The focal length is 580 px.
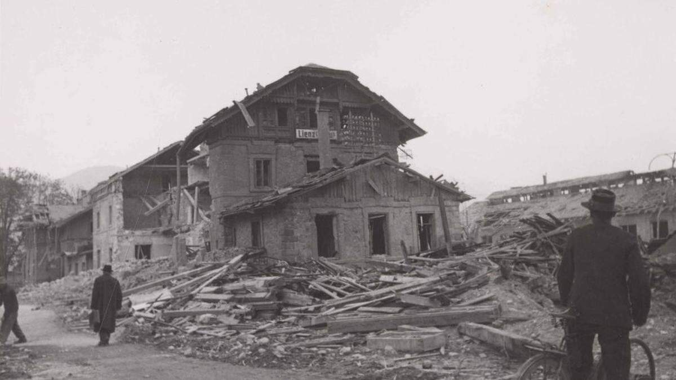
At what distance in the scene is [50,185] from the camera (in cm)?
6550

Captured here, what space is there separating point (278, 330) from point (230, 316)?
6.81 ft

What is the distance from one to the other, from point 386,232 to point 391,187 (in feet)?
6.09

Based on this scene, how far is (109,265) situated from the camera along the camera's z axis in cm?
1359

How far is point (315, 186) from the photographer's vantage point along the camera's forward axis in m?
21.9

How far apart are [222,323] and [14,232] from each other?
164 feet

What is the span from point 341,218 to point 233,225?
5.90 m

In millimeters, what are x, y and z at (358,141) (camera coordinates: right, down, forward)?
(1151, -2713, 32500)

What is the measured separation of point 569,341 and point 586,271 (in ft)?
2.31

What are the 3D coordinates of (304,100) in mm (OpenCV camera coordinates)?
(-1809, -4835, 31328)

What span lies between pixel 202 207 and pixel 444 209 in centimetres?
2033

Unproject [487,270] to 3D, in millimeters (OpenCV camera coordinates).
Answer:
(3727, 2007, 14461)

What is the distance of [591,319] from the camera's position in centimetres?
518

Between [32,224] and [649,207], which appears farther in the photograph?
[32,224]

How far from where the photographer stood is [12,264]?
5950 centimetres

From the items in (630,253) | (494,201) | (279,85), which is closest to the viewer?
(630,253)

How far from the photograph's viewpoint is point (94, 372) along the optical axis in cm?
942

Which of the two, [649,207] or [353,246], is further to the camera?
[649,207]

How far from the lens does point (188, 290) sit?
17.3 meters

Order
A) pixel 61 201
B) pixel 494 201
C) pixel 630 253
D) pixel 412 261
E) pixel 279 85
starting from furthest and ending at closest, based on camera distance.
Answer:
pixel 61 201 → pixel 494 201 → pixel 279 85 → pixel 412 261 → pixel 630 253

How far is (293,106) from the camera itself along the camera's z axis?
31.0 metres

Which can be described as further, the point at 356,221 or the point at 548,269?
the point at 356,221

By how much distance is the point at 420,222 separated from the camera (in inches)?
1033
